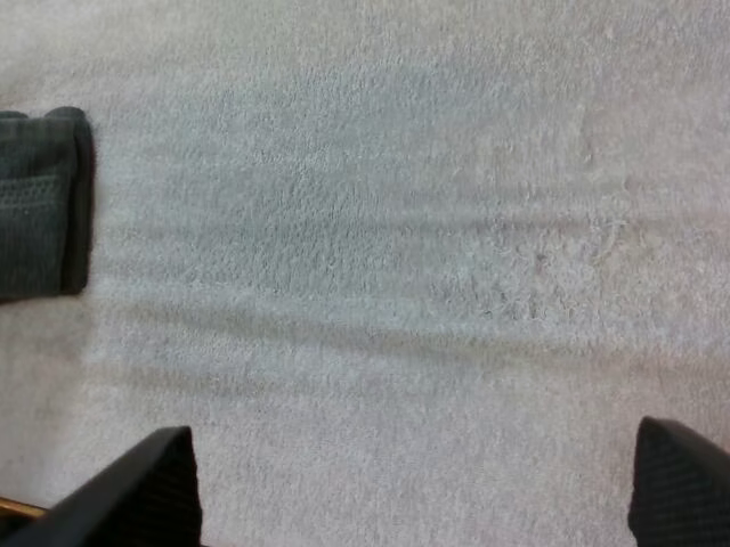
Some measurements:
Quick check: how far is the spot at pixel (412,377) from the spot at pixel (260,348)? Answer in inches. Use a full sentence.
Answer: Measured point to point, the spot at pixel (412,377) and the spot at pixel (260,348) are 4.3 in apart.
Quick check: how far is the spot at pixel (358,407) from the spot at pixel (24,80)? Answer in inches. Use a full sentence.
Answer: Measured point to point, the spot at pixel (358,407) and the spot at pixel (24,80) are 18.0 in apart.
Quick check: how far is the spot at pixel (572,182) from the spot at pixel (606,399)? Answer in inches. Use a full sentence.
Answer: Measured point to point, the spot at pixel (572,182) and the spot at pixel (606,399) are 4.6 in apart.
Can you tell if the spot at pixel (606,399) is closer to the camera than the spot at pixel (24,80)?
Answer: Yes.
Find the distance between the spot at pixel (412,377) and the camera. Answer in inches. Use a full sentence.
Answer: From the lens, the spot at pixel (412,377) is about 15.6 in away.
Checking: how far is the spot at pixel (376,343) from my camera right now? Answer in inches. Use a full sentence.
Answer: The spot at pixel (376,343) appears at a camera distance of 16.2 in.
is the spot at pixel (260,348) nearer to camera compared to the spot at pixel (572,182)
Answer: No.
